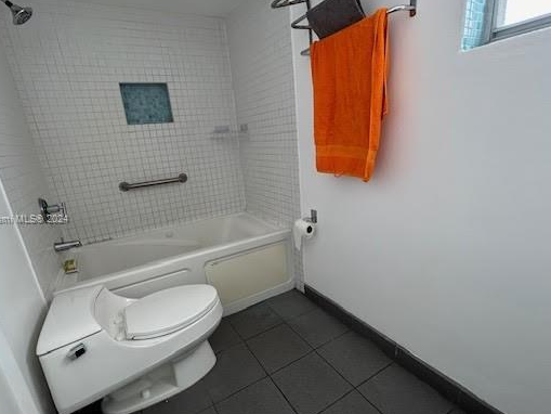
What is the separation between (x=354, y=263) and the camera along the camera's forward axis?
5.16ft

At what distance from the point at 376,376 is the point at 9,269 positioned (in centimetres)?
164

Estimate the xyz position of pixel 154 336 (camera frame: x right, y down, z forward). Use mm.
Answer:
(-532, 568, 1145)

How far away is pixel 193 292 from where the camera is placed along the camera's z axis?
55.9 inches

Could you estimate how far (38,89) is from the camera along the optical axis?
1.79 meters

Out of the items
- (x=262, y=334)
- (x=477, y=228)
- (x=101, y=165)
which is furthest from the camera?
(x=101, y=165)

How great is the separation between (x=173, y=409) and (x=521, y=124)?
5.70ft

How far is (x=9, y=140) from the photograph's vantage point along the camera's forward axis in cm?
133

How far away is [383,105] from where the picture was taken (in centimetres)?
115

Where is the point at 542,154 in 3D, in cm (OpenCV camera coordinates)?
(77, -15, 83)

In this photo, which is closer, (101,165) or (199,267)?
(199,267)

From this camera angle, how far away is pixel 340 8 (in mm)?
1160

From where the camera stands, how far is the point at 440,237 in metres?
1.13

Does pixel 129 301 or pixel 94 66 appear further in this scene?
pixel 94 66

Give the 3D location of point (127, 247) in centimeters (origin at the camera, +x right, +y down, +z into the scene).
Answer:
(-119, 33, 212)

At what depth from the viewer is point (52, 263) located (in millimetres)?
1525

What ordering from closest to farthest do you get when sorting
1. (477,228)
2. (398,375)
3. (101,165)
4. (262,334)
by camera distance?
(477,228), (398,375), (262,334), (101,165)

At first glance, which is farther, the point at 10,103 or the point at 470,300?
the point at 10,103

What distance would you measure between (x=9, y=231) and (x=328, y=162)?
1.43 m

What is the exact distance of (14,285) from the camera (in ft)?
3.17

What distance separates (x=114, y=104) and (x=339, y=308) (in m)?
2.16

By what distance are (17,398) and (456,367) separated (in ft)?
5.21

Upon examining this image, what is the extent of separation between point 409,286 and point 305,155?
938mm
